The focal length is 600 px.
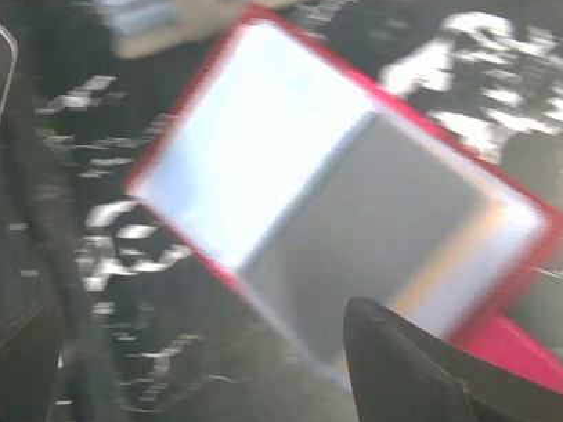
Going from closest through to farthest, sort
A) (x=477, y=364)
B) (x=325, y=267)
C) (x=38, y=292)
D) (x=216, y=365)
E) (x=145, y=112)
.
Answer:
1. (x=477, y=364)
2. (x=325, y=267)
3. (x=216, y=365)
4. (x=145, y=112)
5. (x=38, y=292)

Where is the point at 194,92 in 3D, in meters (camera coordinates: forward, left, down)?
(0.276, 0.041, -0.055)

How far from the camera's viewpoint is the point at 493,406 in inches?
3.13

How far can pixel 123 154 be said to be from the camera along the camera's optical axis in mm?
294

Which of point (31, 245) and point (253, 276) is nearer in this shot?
point (253, 276)

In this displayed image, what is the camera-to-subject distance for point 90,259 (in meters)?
0.297

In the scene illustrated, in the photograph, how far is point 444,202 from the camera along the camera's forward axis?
220 millimetres

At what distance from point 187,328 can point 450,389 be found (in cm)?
20.2

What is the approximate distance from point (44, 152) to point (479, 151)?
216mm

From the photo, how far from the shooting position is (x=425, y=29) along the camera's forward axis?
0.819 ft

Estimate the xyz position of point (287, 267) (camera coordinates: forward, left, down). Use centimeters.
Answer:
(24.0, -0.1, 2.3)

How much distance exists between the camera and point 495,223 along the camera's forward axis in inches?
8.49

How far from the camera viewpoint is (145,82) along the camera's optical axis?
0.960 feet

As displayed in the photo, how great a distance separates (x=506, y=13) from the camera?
0.787 feet

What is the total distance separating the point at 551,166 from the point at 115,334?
0.204 metres

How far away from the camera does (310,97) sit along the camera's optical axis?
0.247 metres

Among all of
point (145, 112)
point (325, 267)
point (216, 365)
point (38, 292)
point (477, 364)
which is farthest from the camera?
point (38, 292)

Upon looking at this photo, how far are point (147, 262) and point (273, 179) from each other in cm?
8.0

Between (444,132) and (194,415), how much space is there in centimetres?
16.5

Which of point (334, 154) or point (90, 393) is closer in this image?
point (334, 154)

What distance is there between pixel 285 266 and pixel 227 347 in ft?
0.181

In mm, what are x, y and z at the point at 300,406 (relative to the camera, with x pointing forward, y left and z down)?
(256, -8, 83)

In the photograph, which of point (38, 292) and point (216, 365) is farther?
point (38, 292)
